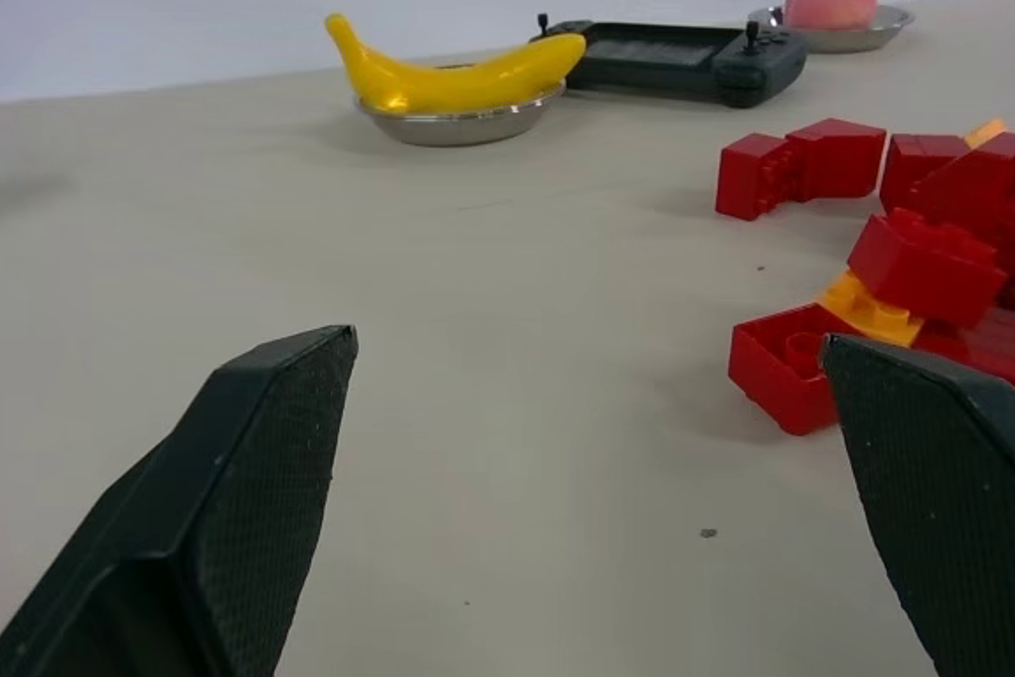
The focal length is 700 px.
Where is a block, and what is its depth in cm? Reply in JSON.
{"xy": [931, 269], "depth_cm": 19.6}
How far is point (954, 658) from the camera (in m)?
0.07
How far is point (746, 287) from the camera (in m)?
0.27
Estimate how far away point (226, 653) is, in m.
0.06
